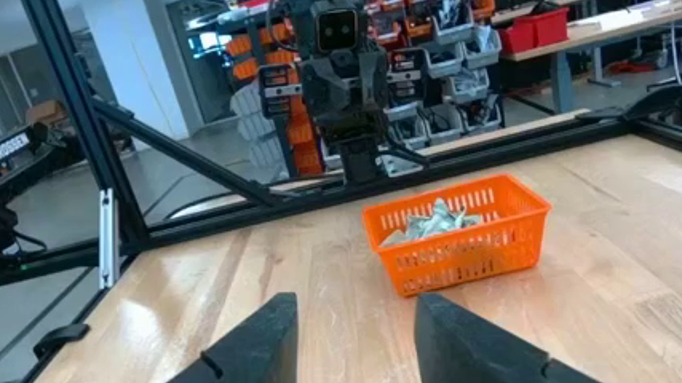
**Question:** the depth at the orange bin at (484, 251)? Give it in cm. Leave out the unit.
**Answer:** 44

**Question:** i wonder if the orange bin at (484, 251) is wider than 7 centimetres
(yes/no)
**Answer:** Yes.

